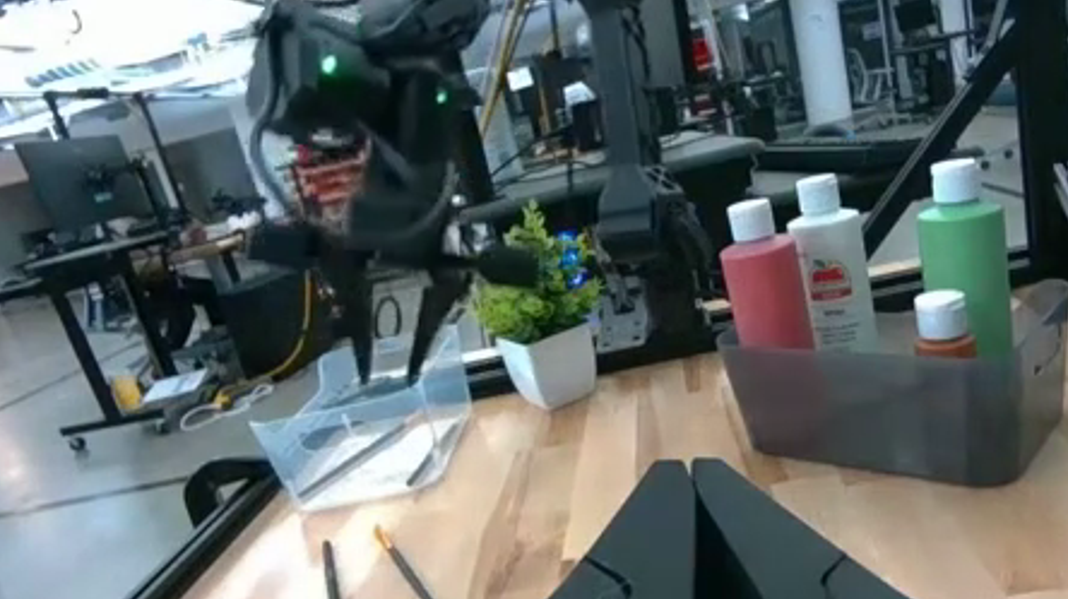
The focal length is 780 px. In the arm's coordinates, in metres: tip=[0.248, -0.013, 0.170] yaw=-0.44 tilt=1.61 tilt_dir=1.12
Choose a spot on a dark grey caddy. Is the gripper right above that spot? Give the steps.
Dark grey caddy: at (898, 405)
Where the gripper would land: below the picture
Offset right in the picture ≈ 0.122 m
Offset up in the picture ≈ 0.321 m
Picture right, in the arm's axes = (cos(yaw), sin(yaw)) = (cos(-0.44), sin(-0.44)) = (0.905, -0.426)
Picture up, in the arm's axes = (-sin(yaw), cos(yaw)) = (0.426, 0.905)
Move = offset right × picture right + offset up × picture up = 0.122 × (0.905, -0.426) + 0.321 × (0.426, 0.905) = (0.247, 0.239) m
New position = tip + move = (0.248, -0.013) + (0.247, 0.239) = (0.495, 0.226) m
Length of the move = √(0.247² + 0.239²) = 0.344 m
Lined up (within 0.02 m)? 0.344 ≥ 0.02, so no
